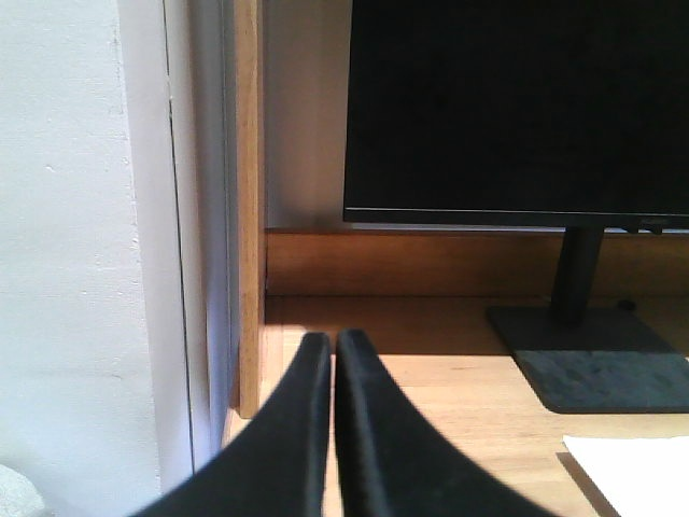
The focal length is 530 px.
### checking depth order, the wooden side panel @ (x=249, y=206) or the point at (x=646, y=418) nearer the camera?
I'd say the wooden side panel @ (x=249, y=206).

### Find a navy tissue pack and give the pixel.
I can't spot any navy tissue pack.

